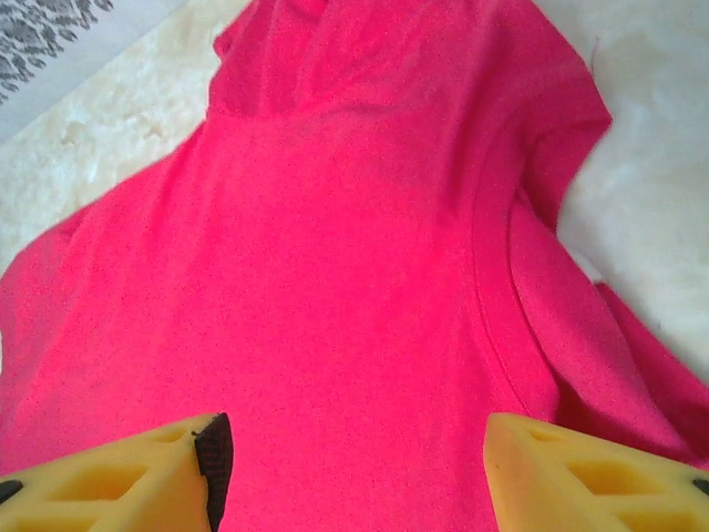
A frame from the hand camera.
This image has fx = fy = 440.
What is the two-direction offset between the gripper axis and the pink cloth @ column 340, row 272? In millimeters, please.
Go 8mm to the left and 38mm down.
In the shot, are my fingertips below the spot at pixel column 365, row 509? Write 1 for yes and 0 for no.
0.
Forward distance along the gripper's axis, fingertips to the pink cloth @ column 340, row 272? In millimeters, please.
Still 157mm.
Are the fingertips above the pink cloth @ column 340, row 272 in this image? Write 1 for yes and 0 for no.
0.
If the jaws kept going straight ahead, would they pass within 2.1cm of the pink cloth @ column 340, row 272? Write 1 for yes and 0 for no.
0
